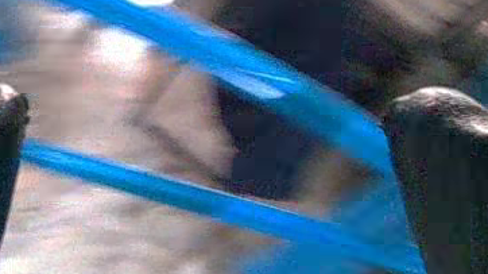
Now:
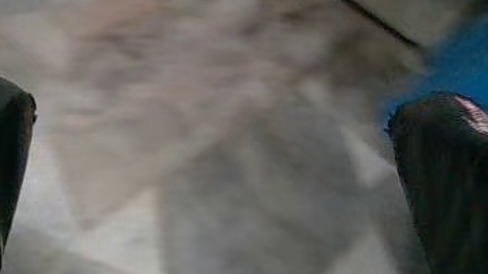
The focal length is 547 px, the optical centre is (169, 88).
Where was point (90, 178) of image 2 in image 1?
out of view
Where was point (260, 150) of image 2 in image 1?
out of view
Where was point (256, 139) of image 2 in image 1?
out of view
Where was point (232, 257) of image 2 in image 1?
out of view
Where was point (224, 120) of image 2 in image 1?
out of view
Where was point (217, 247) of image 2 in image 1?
out of view
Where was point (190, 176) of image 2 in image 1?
out of view
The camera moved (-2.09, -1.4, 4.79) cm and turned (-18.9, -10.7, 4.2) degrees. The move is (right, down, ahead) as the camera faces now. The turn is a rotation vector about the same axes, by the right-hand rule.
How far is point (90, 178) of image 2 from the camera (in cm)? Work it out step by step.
Match in image 1: out of view, so can't triangulate
Depth ≈ 87.2 cm
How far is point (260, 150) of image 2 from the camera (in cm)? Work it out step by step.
Match in image 1: out of view, so can't triangulate
Depth ≈ 100.4 cm
